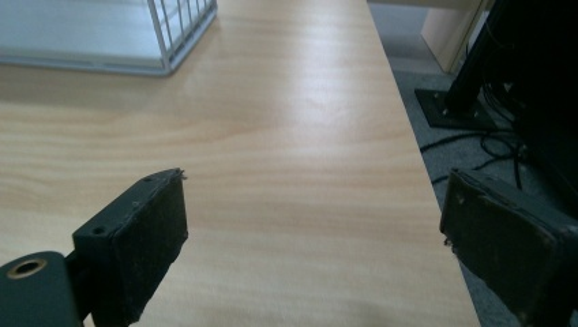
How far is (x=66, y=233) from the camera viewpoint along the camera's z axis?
6.04 inches

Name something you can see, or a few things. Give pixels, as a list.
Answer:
- wire rack (171, 41)

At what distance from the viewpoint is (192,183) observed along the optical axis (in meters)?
0.179

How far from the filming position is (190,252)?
14.8 centimetres
